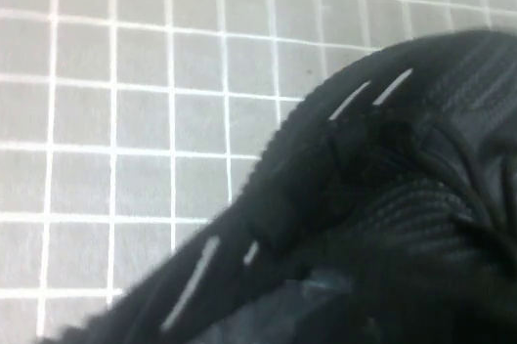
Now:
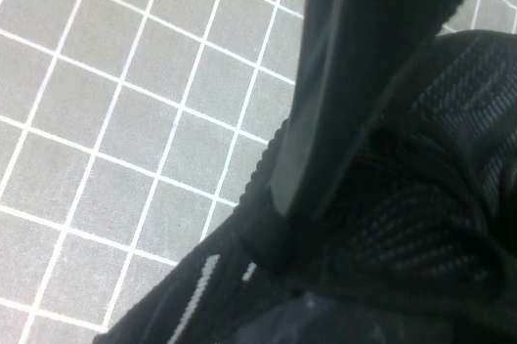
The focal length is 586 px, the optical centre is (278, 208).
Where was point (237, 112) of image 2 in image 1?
[168, 137]
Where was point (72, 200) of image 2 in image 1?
[41, 267]
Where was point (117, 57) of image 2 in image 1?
[40, 125]
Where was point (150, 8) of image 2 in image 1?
[56, 71]
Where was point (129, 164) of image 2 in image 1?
[82, 217]
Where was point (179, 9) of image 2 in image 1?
[82, 62]
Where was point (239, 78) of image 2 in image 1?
[160, 105]
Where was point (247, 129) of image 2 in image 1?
[182, 149]
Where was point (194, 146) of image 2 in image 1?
[138, 180]
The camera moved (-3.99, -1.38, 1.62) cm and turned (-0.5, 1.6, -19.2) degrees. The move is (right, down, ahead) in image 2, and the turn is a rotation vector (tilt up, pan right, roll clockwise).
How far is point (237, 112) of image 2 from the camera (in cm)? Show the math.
Same point in image 1: (168, 137)
Lens distortion: small
With the camera's turn undone = (168, 137) rotated by (0.5, -1.6, 19.2) degrees = (182, 96)
Disparity in x = 182 - 237 = -55 px
Pixels from centre = 182 - 278 = -96 px
Depth = (focal length * move right - pixels from centre * move ahead) / disparity = (586 * (-3.99) - (-96) * 1.62) / (-55) = (-2338.14 - (-155.52)) / (-55) = -2182.62 / (-55) = 39.7 cm
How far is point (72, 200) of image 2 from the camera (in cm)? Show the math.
Same point in image 1: (41, 267)
Lens distortion: small
With the camera's turn undone = (41, 267) rotated by (0.5, -1.6, 19.2) degrees = (17, 178)
Disparity in x = 17 - 72 = -55 px
Pixels from centre = 17 - 278 = -261 px
Depth = (focal length * move right - pixels from centre * move ahead) / disparity = (586 * (-3.99) - (-261) * 1.62) / (-55) = (-2338.14 - (-422.82)) / (-55) = -1915.32 / (-55) = 34.8 cm
